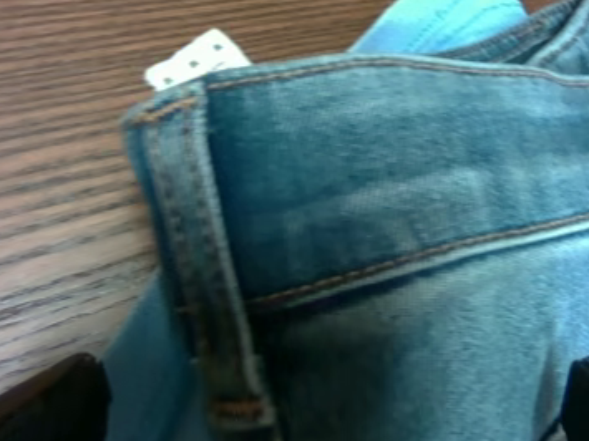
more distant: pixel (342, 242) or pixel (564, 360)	Pixel (564, 360)
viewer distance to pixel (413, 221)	83 mm
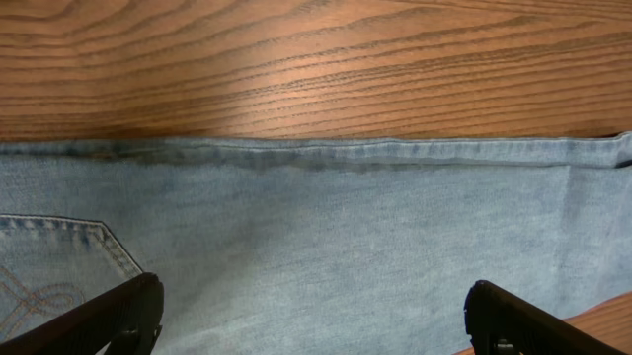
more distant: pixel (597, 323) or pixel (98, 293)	Pixel (597, 323)
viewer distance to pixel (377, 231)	279 mm
